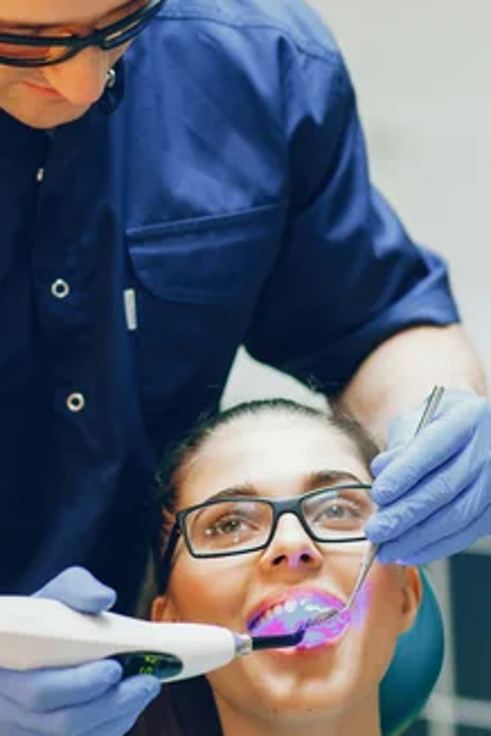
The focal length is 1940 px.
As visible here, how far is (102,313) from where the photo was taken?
74.1 inches

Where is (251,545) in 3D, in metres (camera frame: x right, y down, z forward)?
(0.01, 0.17, 1.83)

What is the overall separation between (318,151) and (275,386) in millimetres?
1489

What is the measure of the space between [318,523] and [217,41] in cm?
49

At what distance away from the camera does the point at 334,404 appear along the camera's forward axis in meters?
2.06

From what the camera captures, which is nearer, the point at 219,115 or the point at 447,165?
the point at 219,115

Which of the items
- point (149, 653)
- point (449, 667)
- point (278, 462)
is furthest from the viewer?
point (449, 667)

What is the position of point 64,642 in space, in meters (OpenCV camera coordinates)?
(-0.14, 0.21, 1.50)

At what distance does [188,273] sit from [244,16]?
0.89 feet

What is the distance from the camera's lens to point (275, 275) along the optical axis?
6.67 ft

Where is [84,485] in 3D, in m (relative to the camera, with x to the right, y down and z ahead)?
(-0.16, 0.12, 1.91)

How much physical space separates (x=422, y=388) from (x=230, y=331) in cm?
20

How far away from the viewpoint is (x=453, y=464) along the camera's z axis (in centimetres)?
175

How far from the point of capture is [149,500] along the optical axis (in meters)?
1.97

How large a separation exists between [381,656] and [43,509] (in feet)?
1.25

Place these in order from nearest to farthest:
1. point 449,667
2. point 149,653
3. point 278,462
point 149,653 → point 278,462 → point 449,667

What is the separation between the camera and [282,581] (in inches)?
70.4

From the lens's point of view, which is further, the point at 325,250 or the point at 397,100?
the point at 397,100

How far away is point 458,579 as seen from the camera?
322cm

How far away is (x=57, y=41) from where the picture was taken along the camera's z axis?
1545 mm

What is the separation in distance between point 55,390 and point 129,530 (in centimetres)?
19

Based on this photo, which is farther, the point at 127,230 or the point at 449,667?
the point at 449,667

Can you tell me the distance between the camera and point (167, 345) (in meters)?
1.94
